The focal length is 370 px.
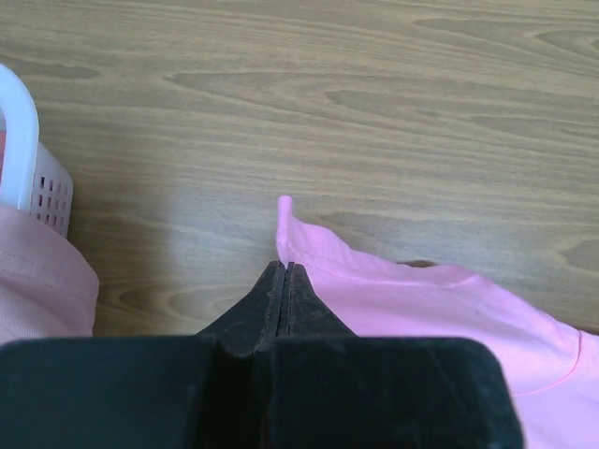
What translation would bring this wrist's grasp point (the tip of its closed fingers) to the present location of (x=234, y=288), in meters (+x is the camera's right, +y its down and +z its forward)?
(-0.044, 0.027, 0.122)

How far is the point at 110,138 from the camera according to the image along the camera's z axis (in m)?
0.27

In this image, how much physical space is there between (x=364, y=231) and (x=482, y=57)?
0.17 m

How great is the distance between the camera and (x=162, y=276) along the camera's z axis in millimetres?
270

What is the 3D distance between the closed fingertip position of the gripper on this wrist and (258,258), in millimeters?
127

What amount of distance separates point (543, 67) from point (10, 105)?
0.35 metres

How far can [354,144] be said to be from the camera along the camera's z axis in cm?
27.9

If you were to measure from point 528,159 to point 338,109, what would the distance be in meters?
0.15

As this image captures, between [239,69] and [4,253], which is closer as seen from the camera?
[4,253]

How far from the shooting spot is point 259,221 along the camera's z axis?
274mm

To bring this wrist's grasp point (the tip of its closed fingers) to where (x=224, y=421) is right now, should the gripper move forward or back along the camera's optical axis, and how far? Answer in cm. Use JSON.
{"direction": "back", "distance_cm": 10.2}

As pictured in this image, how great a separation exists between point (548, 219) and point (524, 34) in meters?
0.15

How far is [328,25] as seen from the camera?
0.28 meters

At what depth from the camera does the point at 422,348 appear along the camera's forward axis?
0.108ft

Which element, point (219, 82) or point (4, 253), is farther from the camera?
point (219, 82)

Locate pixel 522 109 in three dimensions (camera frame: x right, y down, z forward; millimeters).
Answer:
(174, -94, 285)

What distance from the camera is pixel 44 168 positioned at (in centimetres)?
20.8

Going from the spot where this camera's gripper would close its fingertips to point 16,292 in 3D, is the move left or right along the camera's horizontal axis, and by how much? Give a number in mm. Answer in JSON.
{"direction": "left", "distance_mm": 117}

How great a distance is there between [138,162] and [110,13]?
11.7 centimetres

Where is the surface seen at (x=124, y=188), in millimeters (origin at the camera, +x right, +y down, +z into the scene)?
(-132, -31, 272)

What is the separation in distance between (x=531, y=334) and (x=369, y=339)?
0.29 metres

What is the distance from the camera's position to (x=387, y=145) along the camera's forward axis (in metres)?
0.28

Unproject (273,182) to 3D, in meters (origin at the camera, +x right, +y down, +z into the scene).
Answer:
(-0.021, -0.035, 0.276)

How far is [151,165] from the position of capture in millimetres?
273

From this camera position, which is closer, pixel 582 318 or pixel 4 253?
pixel 4 253
